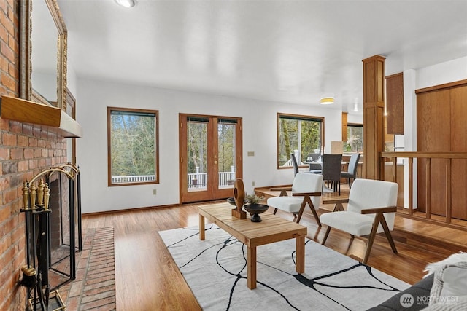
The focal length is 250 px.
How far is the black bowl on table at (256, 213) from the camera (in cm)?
255.7
